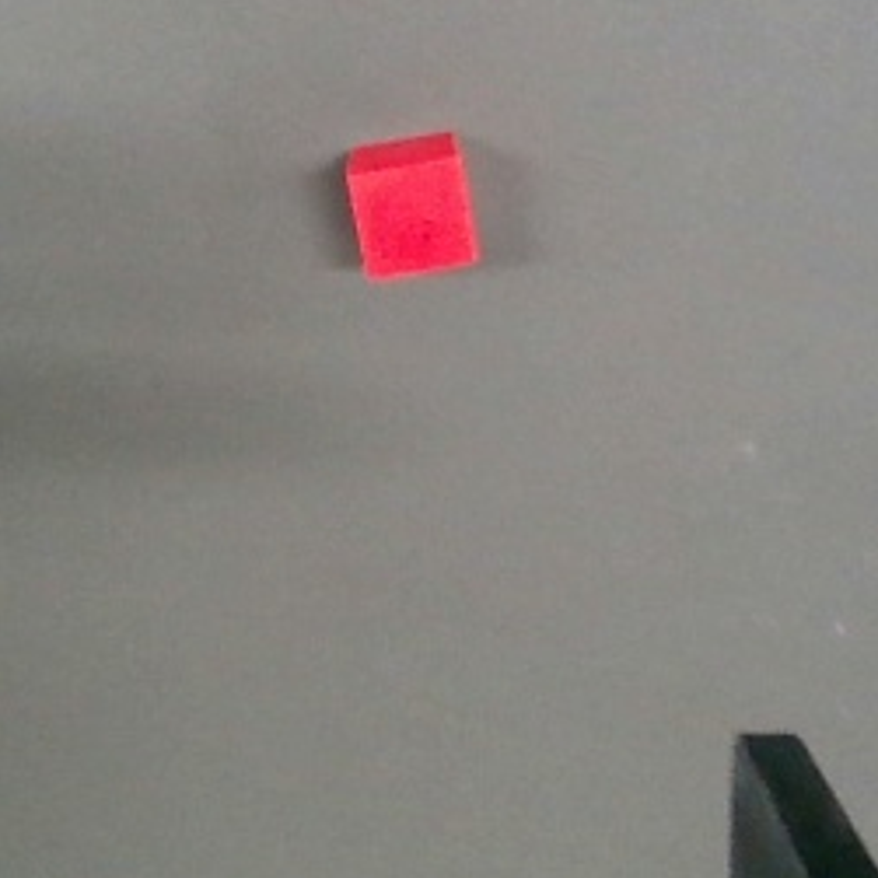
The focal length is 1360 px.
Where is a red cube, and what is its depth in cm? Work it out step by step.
Location: (407, 187)
Opposite edges: (399, 143), (424, 273)
Size in the image = √((424 − 399)² + (273 − 143)²) = 132 px
True size ≈ 4.3 cm
Depth = focal length × true size ÷ size in the image = 1360 × 4.3 ÷ 132 = 44.3 cm
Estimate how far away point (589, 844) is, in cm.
54.8
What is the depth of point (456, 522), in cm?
49.9
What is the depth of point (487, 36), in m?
0.44
